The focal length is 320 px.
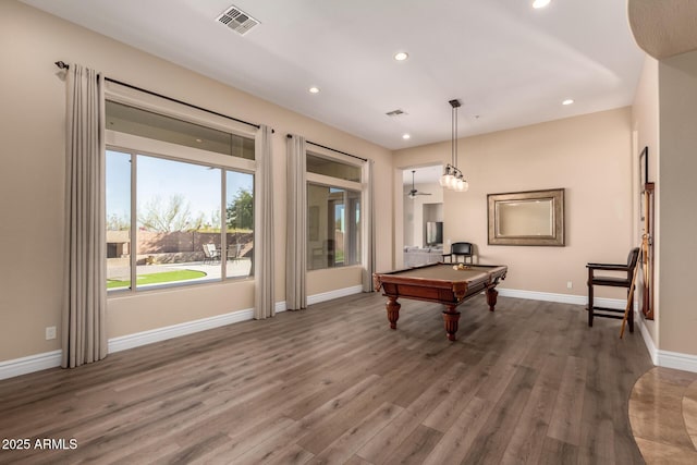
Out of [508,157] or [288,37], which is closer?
[288,37]

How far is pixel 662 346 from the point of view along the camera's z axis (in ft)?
9.91

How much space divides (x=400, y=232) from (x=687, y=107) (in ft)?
18.4

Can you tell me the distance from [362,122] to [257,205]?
8.59 feet

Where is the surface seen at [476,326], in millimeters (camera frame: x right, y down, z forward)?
(1712, 1253, 4285)

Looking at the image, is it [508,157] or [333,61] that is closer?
[333,61]

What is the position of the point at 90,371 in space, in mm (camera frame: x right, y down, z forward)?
(-2353, 1274, 2926)

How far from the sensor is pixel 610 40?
3377 mm

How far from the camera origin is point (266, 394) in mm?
2516

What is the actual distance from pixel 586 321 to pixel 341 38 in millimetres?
4881

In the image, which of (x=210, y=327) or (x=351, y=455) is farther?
(x=210, y=327)

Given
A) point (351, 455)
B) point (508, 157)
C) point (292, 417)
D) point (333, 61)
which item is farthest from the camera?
point (508, 157)

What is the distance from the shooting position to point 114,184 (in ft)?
11.6

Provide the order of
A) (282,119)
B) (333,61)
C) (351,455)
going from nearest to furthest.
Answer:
(351,455), (333,61), (282,119)

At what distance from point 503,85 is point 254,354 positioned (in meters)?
4.68

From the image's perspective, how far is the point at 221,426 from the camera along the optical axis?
210 cm

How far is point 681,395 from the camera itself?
249cm

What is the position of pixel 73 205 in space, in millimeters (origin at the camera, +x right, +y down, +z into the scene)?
(-2613, -259, 3043)

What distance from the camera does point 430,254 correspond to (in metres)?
9.23

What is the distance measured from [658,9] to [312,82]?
3.47 meters

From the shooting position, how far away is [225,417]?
220 centimetres

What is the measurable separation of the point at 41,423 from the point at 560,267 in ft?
22.7

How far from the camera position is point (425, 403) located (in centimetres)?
238
